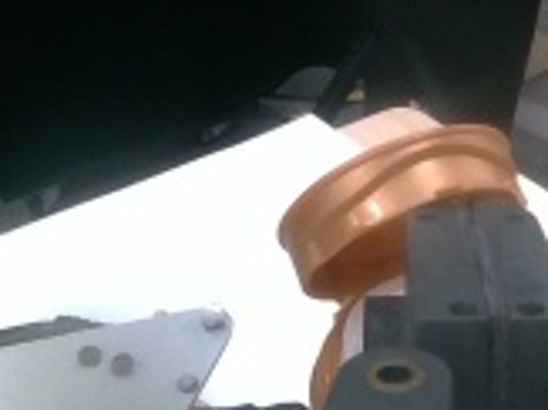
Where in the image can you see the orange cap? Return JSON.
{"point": [401, 203]}

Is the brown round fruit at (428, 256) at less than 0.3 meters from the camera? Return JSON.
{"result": null}

